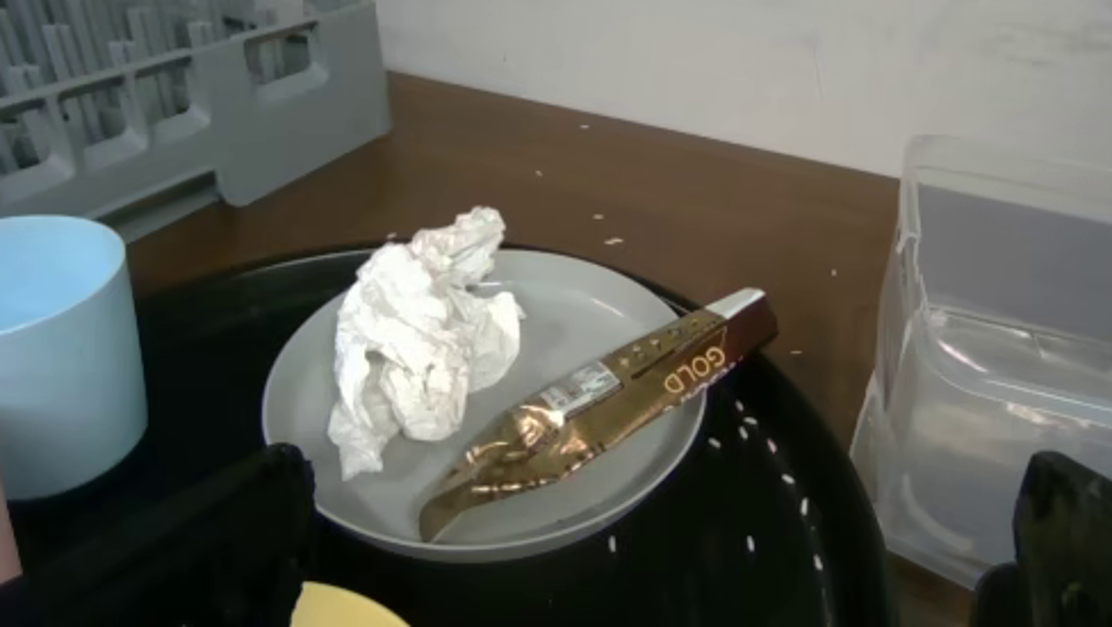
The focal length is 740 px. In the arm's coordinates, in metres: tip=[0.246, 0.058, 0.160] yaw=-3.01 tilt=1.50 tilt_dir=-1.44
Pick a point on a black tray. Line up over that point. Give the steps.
Black tray: pixel (684, 577)
Spot straight below the gripper: below the image
Offset right in the image ≈ 0.024 m
Offset up in the image ≈ 0.109 m
Image right, in the arm's axes = (cos(yaw), sin(yaw)) = (cos(-3.01), sin(-3.01)) = (-0.991, -0.131)
Image up, in the arm's axes = (-sin(yaw), cos(yaw)) = (0.131, -0.991)
Move = offset right × image right + offset up × image up = 0.024 × (-0.991, -0.131) + 0.109 × (0.131, -0.991) = (-0.010, -0.111) m
Goal = tip + move = (0.246, 0.058) + (-0.010, -0.111) = (0.236, -0.053) m
Length of the move = √((-0.010)² + (-0.111)²) = 0.111 m
Lined up already (within 0.02 m)? 0.111 ≥ 0.02, so no
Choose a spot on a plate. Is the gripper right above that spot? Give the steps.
Plate: pixel (589, 308)
Spot straight below the gripper: below the image
Offset right in the image ≈ -0.025 m
Offset up in the image ≈ 0.258 m
Image right, in the arm's axes = (cos(yaw), sin(yaw)) = (cos(-3.01), sin(-3.01)) = (-0.991, -0.131)
Image up, in the arm's axes = (-sin(yaw), cos(yaw)) = (0.131, -0.991)
Move = offset right × image right + offset up × image up = -0.025 × (-0.991, -0.131) + 0.258 × (0.131, -0.991) = (0.059, -0.252) m
Goal = tip + move = (0.246, 0.058) + (0.059, -0.252) = (0.305, -0.194) m
Length of the move = √(0.059² + (-0.252)²) = 0.259 m
Lined up (within 0.02 m)? 0.259 ≥ 0.02, so no
